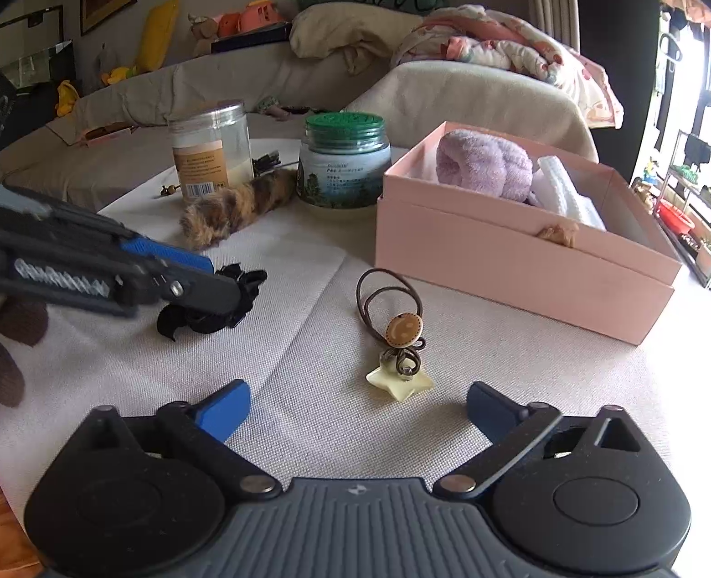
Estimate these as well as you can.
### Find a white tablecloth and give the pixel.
307,406

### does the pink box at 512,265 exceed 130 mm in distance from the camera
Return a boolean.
true

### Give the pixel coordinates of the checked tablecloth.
I don't see any checked tablecloth in this image.

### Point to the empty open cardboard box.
The camera can't see the empty open cardboard box from here.

